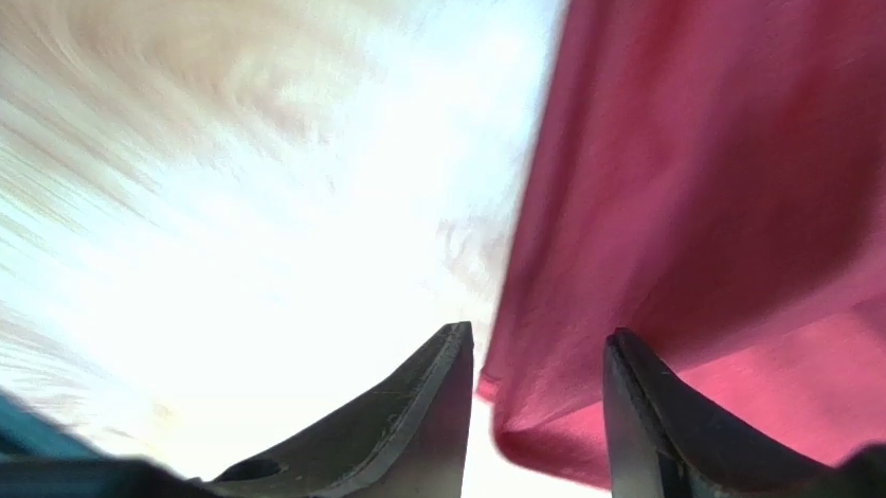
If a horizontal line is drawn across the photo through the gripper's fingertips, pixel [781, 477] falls below it.
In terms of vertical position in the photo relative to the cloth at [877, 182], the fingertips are further down.
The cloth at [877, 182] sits 8 centimetres from the gripper's fingertips.
